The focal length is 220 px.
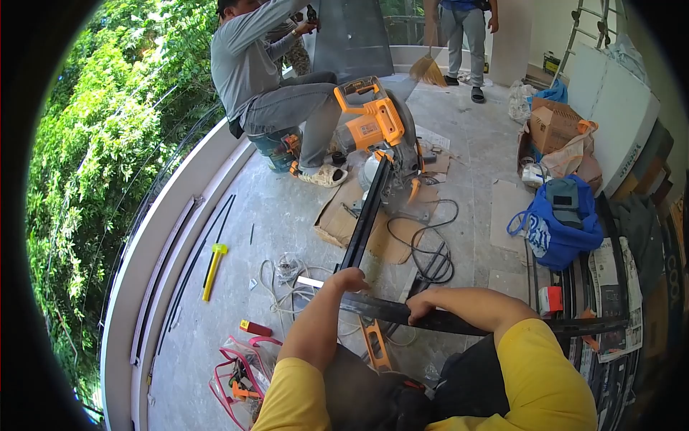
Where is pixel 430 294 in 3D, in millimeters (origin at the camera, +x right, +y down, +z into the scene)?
(162, 180, 491)

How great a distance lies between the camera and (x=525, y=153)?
0.962 meters

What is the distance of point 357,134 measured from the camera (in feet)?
2.238

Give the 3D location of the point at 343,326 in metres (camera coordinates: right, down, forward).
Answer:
(-0.071, 0.371, 0.700)

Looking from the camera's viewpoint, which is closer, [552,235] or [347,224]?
[552,235]

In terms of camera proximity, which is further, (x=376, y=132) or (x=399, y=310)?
(x=376, y=132)

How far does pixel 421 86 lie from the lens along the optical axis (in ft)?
5.333

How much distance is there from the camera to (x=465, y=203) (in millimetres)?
905

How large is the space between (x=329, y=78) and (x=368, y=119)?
61.0cm

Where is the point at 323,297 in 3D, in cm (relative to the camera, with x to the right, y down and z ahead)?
(-8.5, 16.4, 43.8)

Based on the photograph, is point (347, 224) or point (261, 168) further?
point (261, 168)

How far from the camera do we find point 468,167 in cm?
101.9

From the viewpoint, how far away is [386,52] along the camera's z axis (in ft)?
5.699

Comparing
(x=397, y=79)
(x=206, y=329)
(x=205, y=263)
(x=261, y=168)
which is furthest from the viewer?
(x=397, y=79)

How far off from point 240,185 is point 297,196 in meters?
0.479

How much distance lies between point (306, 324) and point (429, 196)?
760 millimetres

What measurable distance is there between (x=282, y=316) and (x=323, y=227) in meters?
0.414

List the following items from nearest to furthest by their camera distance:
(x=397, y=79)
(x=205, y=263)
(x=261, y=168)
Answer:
(x=205, y=263) → (x=261, y=168) → (x=397, y=79)

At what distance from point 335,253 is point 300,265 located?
147mm

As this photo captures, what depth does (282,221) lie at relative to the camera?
100.6 centimetres

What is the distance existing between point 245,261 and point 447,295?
0.868 m

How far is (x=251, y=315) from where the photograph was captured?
2.446 feet

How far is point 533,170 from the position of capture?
2.553ft
